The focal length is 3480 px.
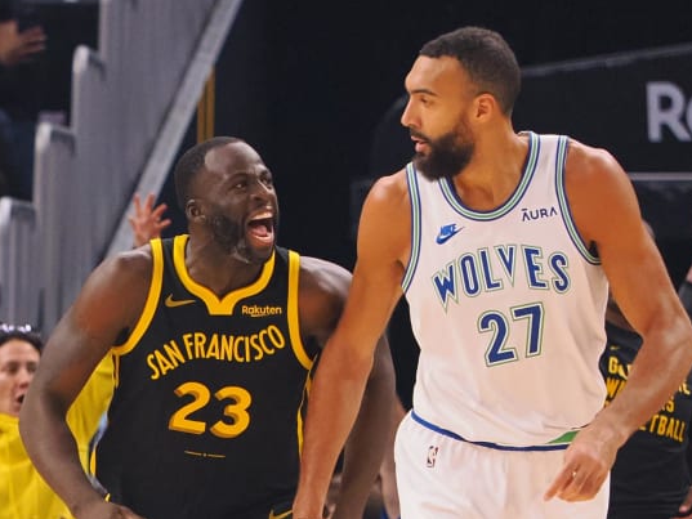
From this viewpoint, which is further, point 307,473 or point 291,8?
point 291,8

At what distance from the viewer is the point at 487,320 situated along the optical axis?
9130mm

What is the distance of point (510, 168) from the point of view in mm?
9301

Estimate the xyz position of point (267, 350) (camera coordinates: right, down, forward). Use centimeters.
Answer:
(-23, 26, 999)

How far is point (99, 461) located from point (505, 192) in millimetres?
1645

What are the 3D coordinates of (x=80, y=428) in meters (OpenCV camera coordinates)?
(-0.96, 0.61, 12.64)

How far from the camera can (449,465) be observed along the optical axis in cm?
934

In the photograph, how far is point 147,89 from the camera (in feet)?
56.3

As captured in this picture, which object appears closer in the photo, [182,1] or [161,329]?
[161,329]

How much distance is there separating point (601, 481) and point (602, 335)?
3.36ft

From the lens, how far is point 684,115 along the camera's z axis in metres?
15.2

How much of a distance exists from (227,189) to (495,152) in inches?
38.2

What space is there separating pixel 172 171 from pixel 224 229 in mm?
6922

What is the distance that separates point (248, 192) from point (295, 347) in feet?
1.56

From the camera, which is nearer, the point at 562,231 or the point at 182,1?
the point at 562,231

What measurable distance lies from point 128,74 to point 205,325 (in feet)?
22.8

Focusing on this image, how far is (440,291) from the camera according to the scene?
922 centimetres

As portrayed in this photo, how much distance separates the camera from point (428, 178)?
9.31 meters

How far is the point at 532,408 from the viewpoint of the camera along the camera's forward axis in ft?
30.2

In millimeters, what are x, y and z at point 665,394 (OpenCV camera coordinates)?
(812, 344, 8836)

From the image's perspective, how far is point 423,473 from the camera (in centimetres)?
947
